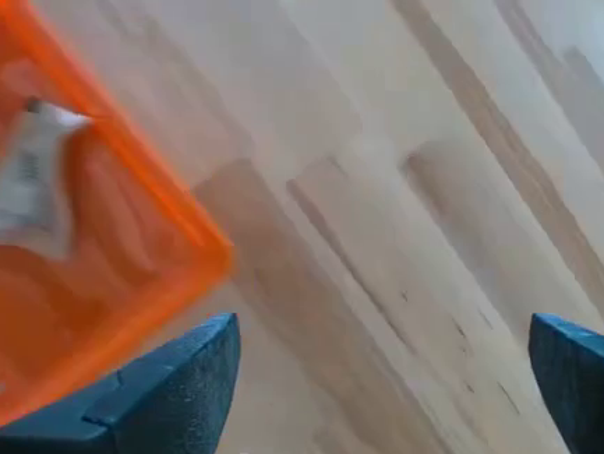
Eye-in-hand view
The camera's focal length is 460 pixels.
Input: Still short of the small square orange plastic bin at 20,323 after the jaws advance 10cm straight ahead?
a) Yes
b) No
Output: b) No
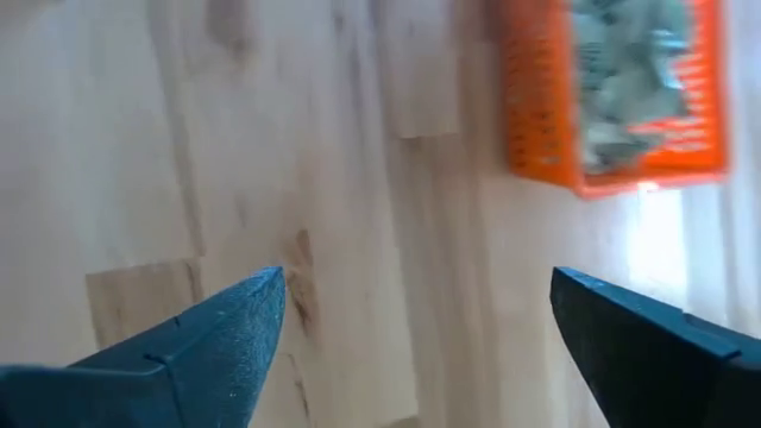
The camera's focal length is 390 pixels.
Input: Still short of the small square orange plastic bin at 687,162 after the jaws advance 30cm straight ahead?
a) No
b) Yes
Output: a) No
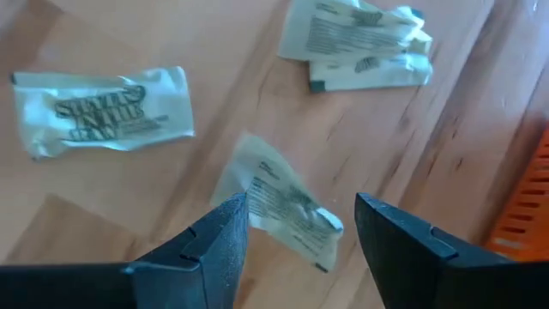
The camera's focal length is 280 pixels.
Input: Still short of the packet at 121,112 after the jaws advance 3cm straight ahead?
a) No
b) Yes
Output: a) No
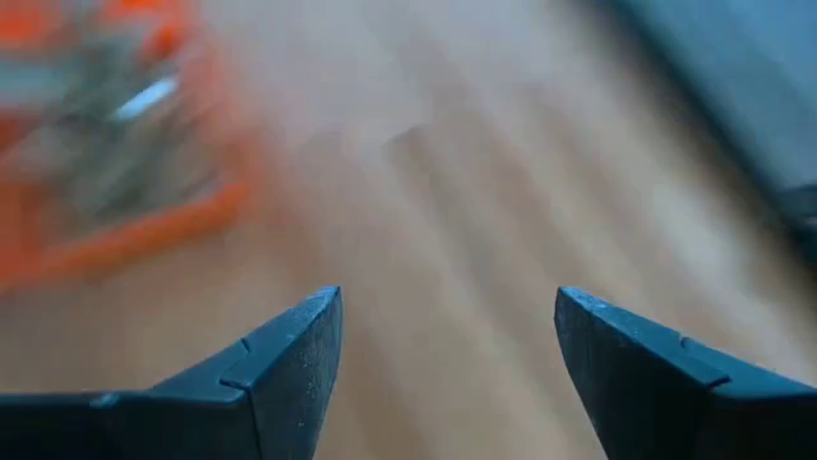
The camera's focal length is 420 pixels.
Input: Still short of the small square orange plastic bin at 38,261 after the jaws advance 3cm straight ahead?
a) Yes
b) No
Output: a) Yes
